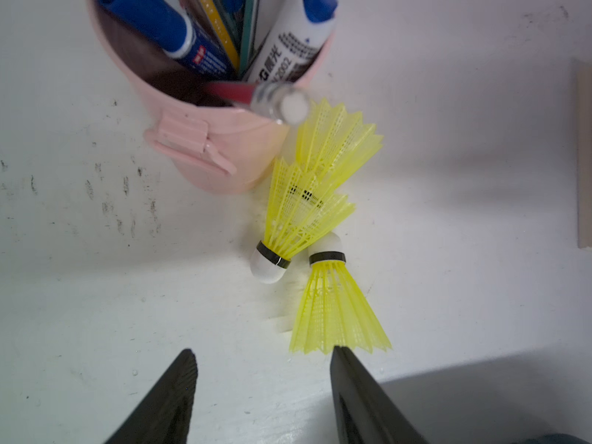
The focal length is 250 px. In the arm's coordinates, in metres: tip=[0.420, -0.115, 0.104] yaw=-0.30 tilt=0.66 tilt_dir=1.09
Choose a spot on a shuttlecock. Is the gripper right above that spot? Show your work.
Shuttlecock: pixel (336, 319)
Where the gripper would land: (251, 314)
Error right in the image ≈ 0.055 m
Error up in the image ≈ 0.000 m
Image right, in the arm's axes = (cos(yaw), sin(yaw)) = (cos(-0.30), sin(-0.30)) = (0.955, -0.296)
Image up, in the arm's axes = (-sin(yaw), cos(yaw)) = (0.296, 0.955)
Move = error right * image right + error up * image up = 0.055 * (0.955, -0.296) + 0.000 * (0.296, 0.955) = (0.053, -0.016) m
Target = tip + move = (0.420, -0.115) + (0.053, -0.016) = (0.473, -0.131) m
Length of the move = sqrt(0.053^2 + (-0.016)^2) = 0.055 m
Lined up (within 0.02 m)? 0.055 >= 0.02, so no
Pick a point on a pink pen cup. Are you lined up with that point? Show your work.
Pink pen cup: pixel (221, 144)
Where the gripper would land: (251, 314)
Error right in the image ≈ -0.020 m
Error up in the image ≈ 0.083 m
Image right, in the arm's axes = (cos(yaw), sin(yaw)) = (cos(-0.30), sin(-0.30)) = (0.955, -0.296)
Image up, in the arm's axes = (-sin(yaw), cos(yaw)) = (0.296, 0.955)
Move = error right * image right + error up * image up = -0.020 * (0.955, -0.296) + 0.083 * (0.296, 0.955) = (0.005, 0.085) m
Target = tip + move = (0.420, -0.115) + (0.005, 0.085) = (0.425, -0.030) m
Length of the move = sqrt(0.005^2 + 0.085^2) = 0.085 m
Lined up (within 0.02 m)? 0.085 >= 0.02, so no
